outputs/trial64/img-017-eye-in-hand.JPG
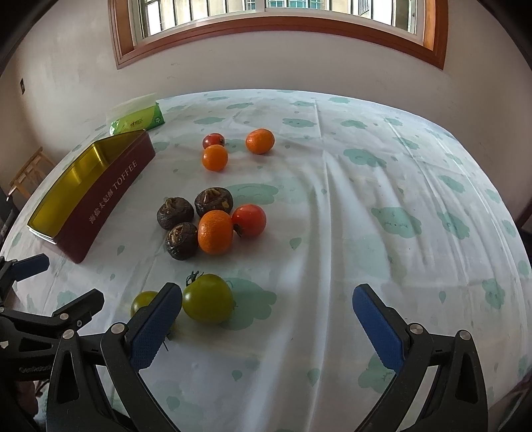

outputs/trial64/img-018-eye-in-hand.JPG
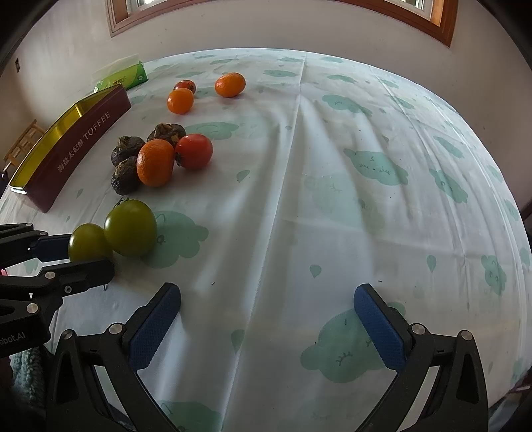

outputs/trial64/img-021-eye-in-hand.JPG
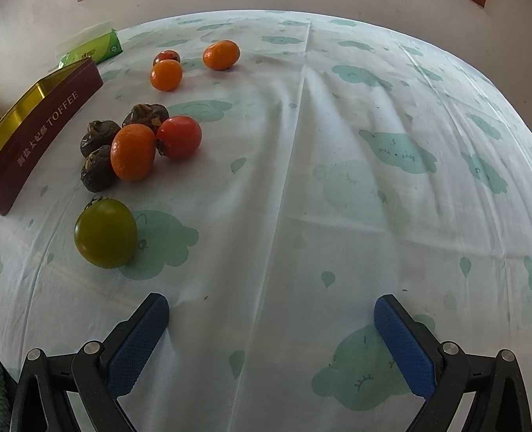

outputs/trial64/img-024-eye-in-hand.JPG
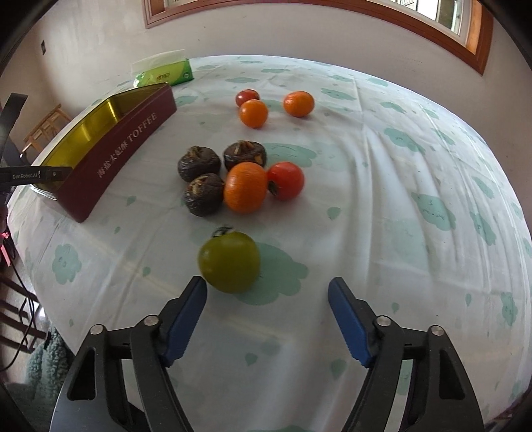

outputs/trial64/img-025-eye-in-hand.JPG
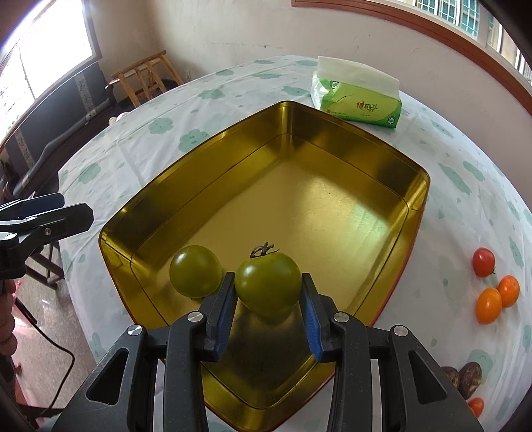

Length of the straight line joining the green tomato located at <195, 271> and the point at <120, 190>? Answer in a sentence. The Euclidean distance from the green tomato located at <195, 271> to the point at <120, 190> measures 17.8 centimetres.
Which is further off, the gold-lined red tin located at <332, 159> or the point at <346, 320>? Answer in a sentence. Between the gold-lined red tin located at <332, 159> and the point at <346, 320>, the one lying at greater depth is the gold-lined red tin located at <332, 159>.
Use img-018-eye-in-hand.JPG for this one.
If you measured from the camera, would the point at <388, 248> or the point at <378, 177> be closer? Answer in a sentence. Of the point at <388, 248> and the point at <378, 177>, the camera is closer to the point at <388, 248>.
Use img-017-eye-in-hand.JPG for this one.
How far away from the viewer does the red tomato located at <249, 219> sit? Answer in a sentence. Relative to the camera, the red tomato located at <249, 219> sits at a depth of 17.6 centimetres.
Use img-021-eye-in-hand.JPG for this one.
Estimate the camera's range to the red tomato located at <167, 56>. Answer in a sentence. The red tomato located at <167, 56> appears at a camera distance of 22.3 centimetres.
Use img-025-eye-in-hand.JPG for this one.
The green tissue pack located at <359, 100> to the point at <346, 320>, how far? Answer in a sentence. In the real scene, the green tissue pack located at <359, 100> and the point at <346, 320> are separated by 28.1 centimetres, point to point.
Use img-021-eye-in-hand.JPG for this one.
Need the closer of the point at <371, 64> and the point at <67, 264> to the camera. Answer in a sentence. Of the point at <371, 64> and the point at <67, 264>, the shallower in depth is the point at <67, 264>.
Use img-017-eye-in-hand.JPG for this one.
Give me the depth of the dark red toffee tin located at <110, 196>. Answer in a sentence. The dark red toffee tin located at <110, 196> lies at roughly 21.6 centimetres from the camera.
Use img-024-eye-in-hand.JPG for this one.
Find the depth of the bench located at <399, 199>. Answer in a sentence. The bench located at <399, 199> has a depth from the camera of 16.8 centimetres.
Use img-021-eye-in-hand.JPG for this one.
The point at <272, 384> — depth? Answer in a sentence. The camera is separated from the point at <272, 384> by 9.0 centimetres.
